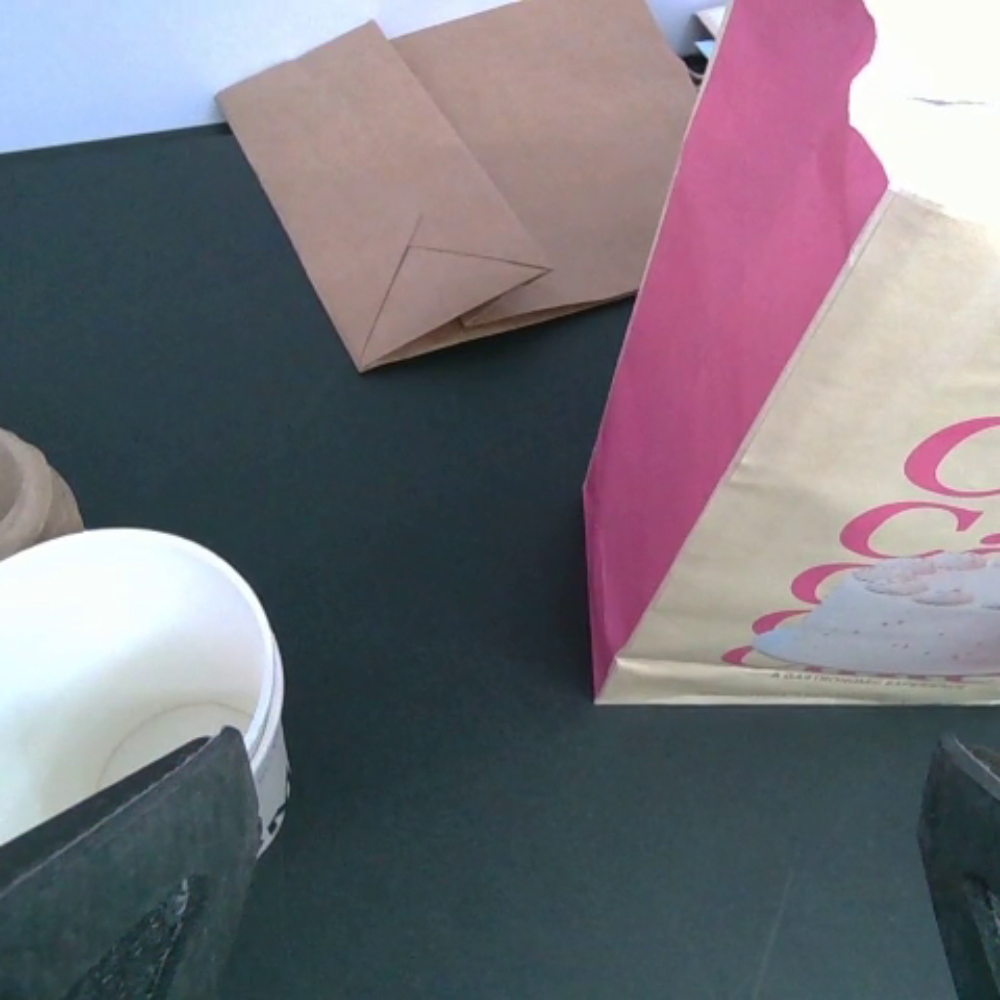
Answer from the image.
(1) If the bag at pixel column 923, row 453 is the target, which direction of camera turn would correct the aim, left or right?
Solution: right
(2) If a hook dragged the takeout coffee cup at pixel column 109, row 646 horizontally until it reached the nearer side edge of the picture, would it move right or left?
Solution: left
